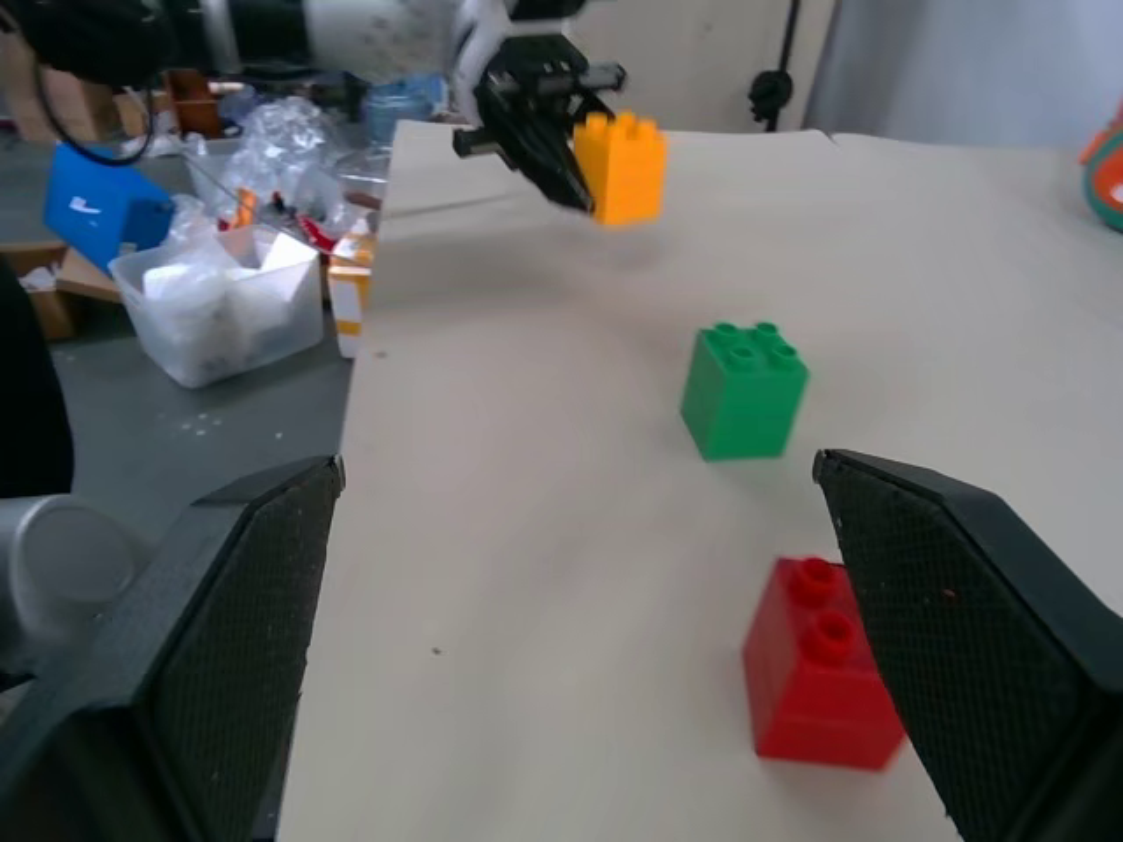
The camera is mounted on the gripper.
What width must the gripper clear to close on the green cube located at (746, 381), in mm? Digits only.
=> 42
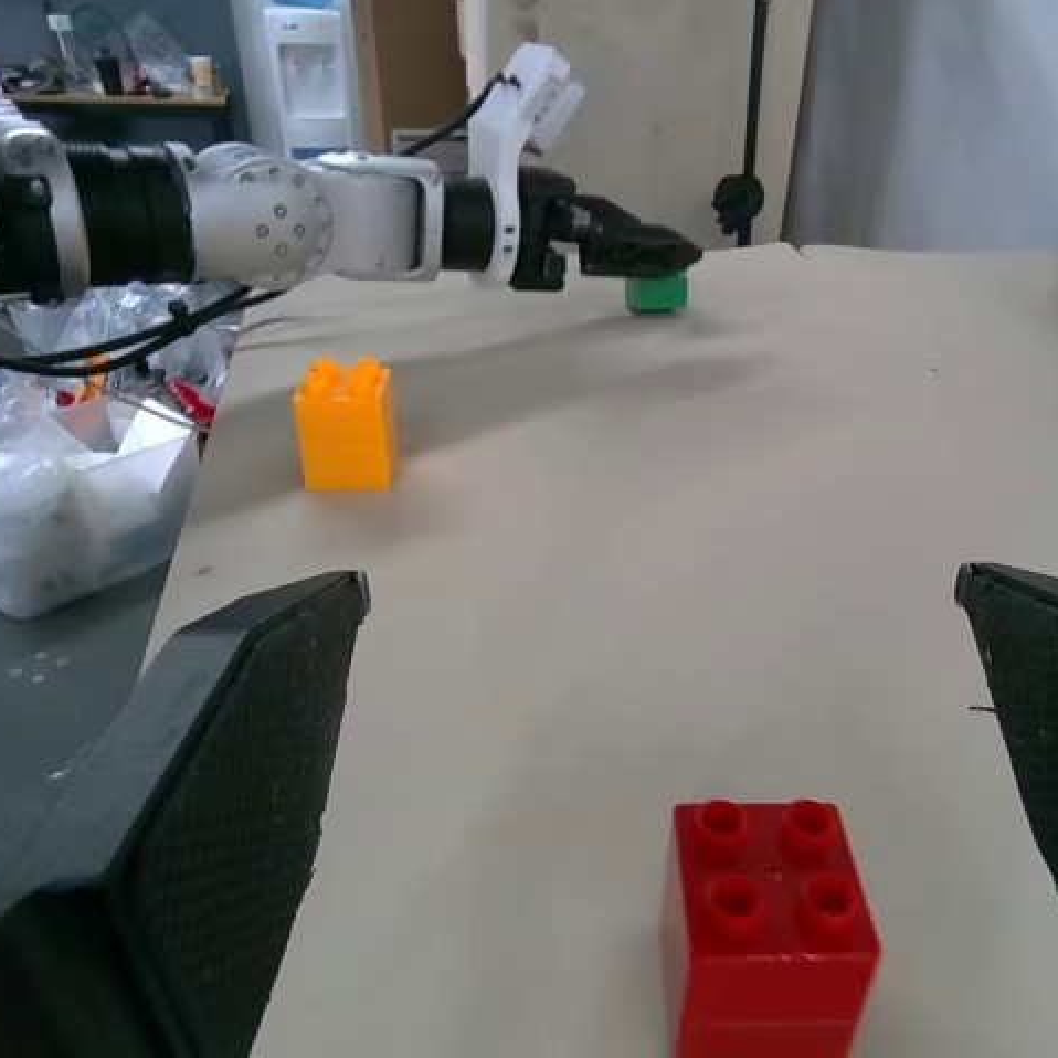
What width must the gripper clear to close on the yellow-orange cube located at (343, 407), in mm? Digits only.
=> 34
